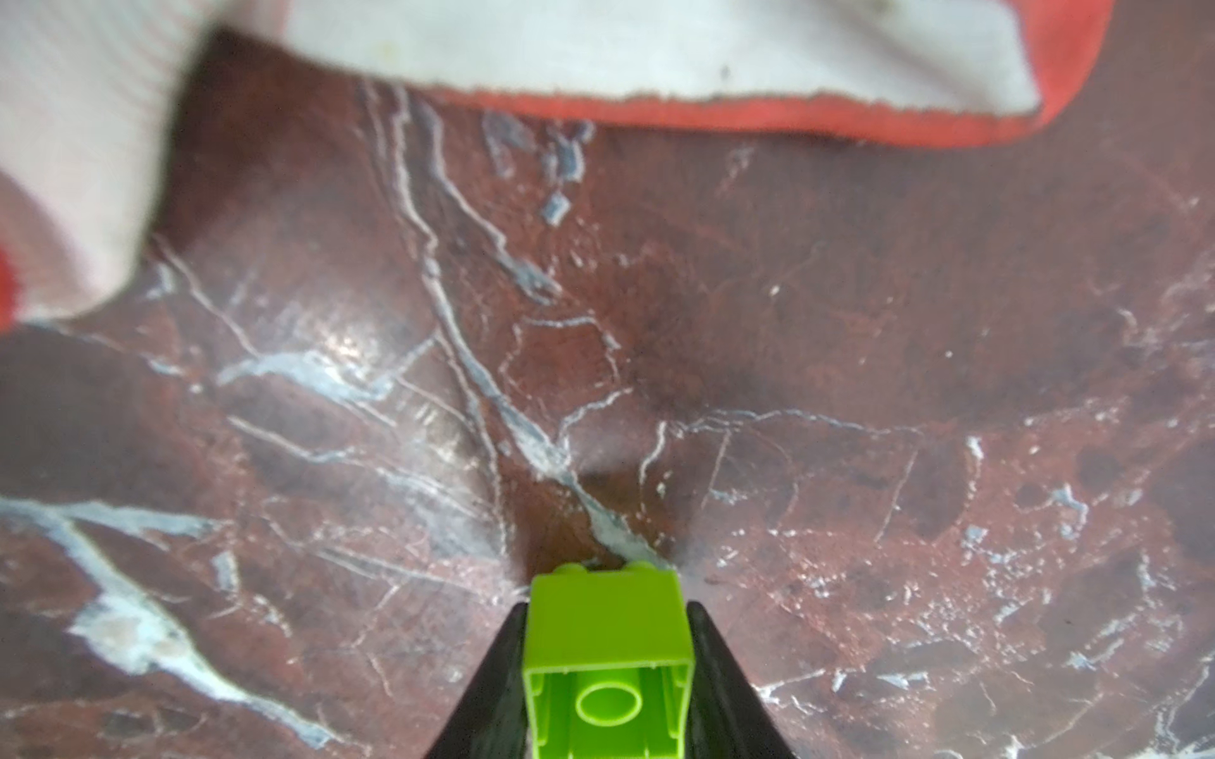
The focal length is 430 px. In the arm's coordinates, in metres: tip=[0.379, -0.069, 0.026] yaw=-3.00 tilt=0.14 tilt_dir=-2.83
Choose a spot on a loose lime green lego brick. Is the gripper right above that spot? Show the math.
Loose lime green lego brick: at (608, 656)
Spot straight below the gripper: (607, 618)
Gap right in the picture ≈ -0.002 m
Gap up in the picture ≈ 0.012 m, ignoring height (the point only appears below the landing spot because of the viewpoint)
Picture right, in the arm's axes = (cos(yaw), sin(yaw)) = (cos(-3.00), sin(-3.00)) = (-0.990, -0.141)
Picture up, in the arm's axes = (-sin(yaw), cos(yaw)) = (0.141, -0.990)
Move = gap right * picture right + gap up * picture up = -0.002 * (-0.990, -0.141) + 0.012 * (0.141, -0.990) = (0.004, -0.012) m
Goal = tip + move = (0.379, -0.069) + (0.004, -0.012) = (0.383, -0.081) m
Length of the move = sqrt(0.004^2 + (-0.012)^2) = 0.013 m
Lined up (within 0.02 m)? 0.013 < 0.02, so yes
